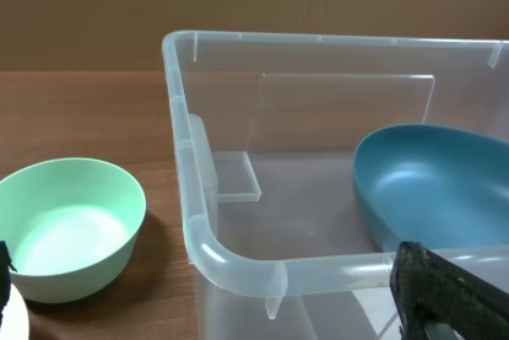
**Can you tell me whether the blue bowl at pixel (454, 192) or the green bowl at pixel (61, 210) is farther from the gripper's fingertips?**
the blue bowl

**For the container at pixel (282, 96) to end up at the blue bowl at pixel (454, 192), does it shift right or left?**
right

